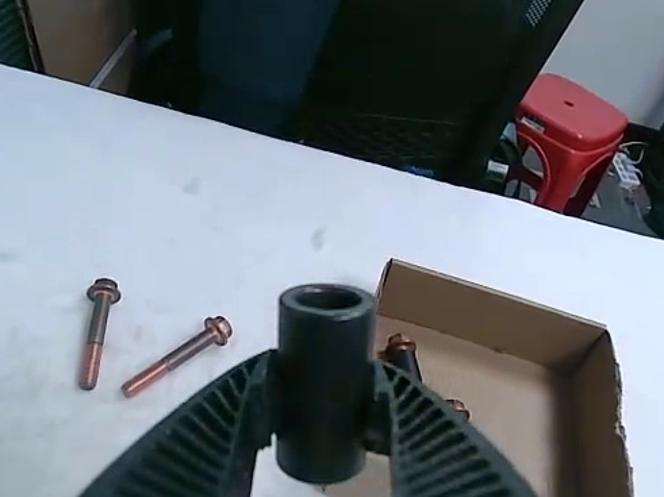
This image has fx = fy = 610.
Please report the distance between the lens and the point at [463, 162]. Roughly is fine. About 816 mm
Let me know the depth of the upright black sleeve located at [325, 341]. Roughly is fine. About 122 mm
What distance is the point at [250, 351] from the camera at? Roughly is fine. About 387 mm
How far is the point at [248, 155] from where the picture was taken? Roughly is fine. About 536 mm
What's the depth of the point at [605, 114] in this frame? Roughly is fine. About 1411 mm
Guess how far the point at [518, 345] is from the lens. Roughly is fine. About 421 mm
